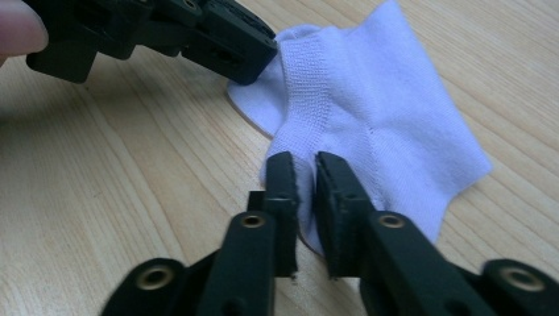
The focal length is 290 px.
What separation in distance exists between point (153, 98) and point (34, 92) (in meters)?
0.066

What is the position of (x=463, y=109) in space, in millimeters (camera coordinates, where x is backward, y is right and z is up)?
(-131, 85, 22)

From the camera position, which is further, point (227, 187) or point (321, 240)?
point (227, 187)

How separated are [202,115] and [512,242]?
0.135 meters

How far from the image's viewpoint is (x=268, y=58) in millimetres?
126

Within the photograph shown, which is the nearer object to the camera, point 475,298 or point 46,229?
point 475,298

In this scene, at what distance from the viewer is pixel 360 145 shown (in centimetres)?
9.4

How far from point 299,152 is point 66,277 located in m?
0.096

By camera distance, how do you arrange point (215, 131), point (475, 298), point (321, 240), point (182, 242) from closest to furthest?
point (475, 298) < point (321, 240) < point (182, 242) < point (215, 131)

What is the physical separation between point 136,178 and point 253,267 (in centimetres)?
9.0

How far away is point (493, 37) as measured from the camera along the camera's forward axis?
0.153 metres

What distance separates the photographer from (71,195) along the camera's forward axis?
0.391 ft

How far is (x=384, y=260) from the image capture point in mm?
57

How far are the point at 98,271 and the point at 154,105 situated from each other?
0.077m

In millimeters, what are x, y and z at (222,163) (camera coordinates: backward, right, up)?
(-123, -24, -3)

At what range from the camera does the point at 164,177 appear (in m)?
0.122

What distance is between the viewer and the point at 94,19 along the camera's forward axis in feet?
0.281

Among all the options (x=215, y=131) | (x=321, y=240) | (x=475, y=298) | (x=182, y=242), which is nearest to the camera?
(x=475, y=298)

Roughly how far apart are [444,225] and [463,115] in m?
0.056

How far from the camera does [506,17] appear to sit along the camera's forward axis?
0.525ft

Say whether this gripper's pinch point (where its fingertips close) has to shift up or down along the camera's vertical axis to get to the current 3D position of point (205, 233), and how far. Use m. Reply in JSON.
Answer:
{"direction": "down", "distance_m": 0.022}

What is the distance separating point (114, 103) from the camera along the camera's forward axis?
14.3cm

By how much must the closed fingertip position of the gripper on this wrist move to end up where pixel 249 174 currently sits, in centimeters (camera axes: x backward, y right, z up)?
(-0.8, -2.1, 0.0)

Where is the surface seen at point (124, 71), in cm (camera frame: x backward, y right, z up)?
(-15.4, -8.3, 4.7)

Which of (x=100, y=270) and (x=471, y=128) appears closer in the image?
(x=100, y=270)

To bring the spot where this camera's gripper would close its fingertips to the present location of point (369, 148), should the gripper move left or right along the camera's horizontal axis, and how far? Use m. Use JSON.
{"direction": "right", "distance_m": 0.020}

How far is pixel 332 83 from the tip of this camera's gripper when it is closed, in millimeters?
38
